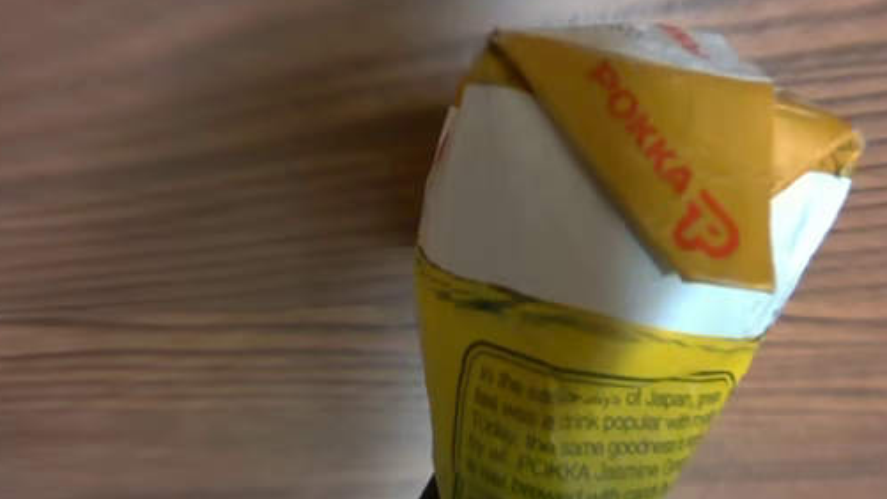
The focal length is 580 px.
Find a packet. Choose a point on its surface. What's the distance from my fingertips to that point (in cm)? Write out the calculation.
Where the fingertips would meet: pixel (508, 486), depth ~ 9.5 cm
Packet: pixel (640, 184), depth ~ 5.2 cm
Ahead = object depth - fingertip depth = 5.2 - 9.5 = -4.3 cm
Right of the fingertips ~ 1.2 cm
Down from the fingertips ~ -4.3 cm
Straight-line distance = sqrt(ahead**2 + right**2 + down**2) = sqrt((-4.3)**2 + 1.2**2 + (-4.3)**2) = 6.2 cm
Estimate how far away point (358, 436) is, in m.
0.209
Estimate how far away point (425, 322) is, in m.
0.063
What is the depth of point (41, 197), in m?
0.167
